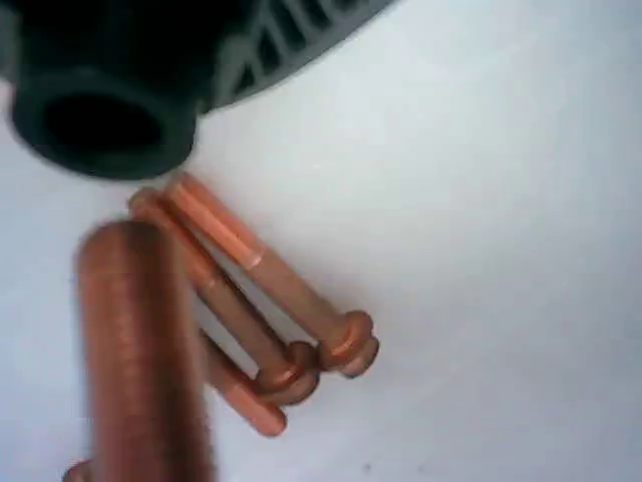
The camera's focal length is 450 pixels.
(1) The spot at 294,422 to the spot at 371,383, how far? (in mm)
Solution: about 42 millimeters
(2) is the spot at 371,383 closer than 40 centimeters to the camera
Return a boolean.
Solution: true
